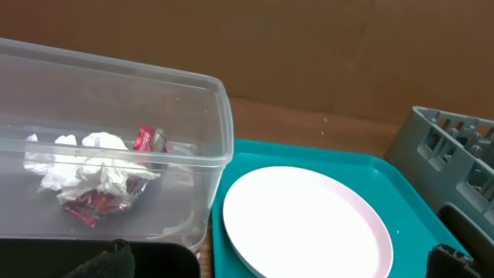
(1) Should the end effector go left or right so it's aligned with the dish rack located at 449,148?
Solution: Right
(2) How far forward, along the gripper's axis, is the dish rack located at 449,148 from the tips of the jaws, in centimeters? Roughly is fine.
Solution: 33 cm
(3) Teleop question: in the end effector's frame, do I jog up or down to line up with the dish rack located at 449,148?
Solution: Down
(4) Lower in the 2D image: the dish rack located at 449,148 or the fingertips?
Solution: The fingertips
